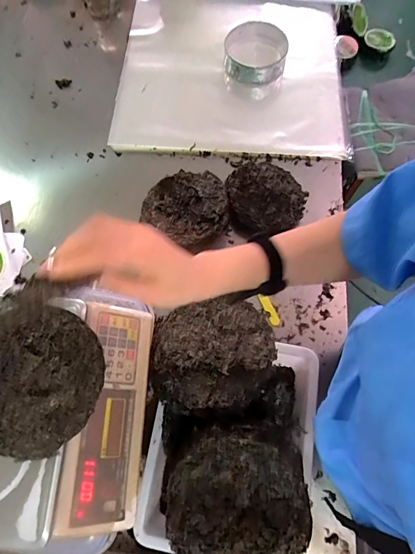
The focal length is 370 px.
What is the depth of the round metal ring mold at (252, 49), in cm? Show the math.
Edge pixels: (256, 21), (256, 86)
True size ~ 18.2 cm
Size in pixels = 86 - 21 = 65 px
Depth = focal length * true size / size in pixels = 370 * 18.2 / 65 = 103.6 cm
